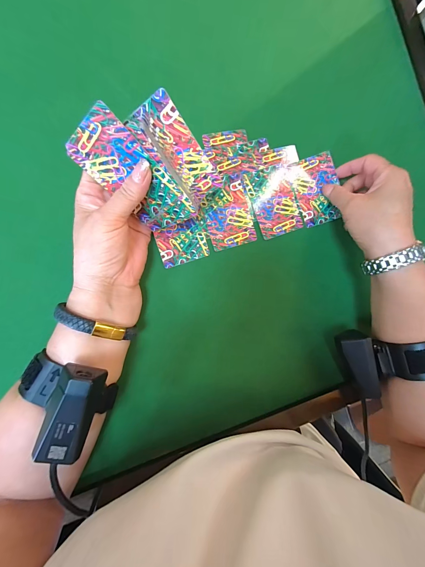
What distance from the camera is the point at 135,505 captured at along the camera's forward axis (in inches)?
7.21

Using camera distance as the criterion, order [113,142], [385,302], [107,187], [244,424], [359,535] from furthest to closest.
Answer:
[244,424], [385,302], [107,187], [113,142], [359,535]

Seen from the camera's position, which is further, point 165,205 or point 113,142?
point 165,205

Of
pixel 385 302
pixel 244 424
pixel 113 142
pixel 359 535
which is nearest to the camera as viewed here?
pixel 359 535

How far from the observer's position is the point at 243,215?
30.7 centimetres

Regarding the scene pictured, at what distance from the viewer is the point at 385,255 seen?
241 mm

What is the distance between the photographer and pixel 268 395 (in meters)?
0.30

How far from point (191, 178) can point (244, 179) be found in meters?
0.11

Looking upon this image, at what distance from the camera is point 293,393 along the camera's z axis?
30.4 centimetres

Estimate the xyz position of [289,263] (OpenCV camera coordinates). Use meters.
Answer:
(0.099, -0.026, 0.314)

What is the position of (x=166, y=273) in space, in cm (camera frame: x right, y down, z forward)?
(-5.4, -1.2, 29.0)

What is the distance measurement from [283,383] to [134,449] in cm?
18.8

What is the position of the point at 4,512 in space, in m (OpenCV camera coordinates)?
(-0.156, 0.172, 0.184)

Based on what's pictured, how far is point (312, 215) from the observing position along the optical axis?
0.32 meters

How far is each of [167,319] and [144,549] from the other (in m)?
0.18

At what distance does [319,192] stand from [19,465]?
0.41m

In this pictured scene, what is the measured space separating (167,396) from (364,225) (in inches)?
11.21

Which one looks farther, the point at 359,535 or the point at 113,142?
the point at 113,142

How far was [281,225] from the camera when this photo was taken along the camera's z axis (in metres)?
0.31

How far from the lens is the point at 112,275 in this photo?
8.82 inches

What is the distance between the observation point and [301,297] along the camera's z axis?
315 millimetres

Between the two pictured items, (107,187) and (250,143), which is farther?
(250,143)

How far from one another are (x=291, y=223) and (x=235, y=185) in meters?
0.09
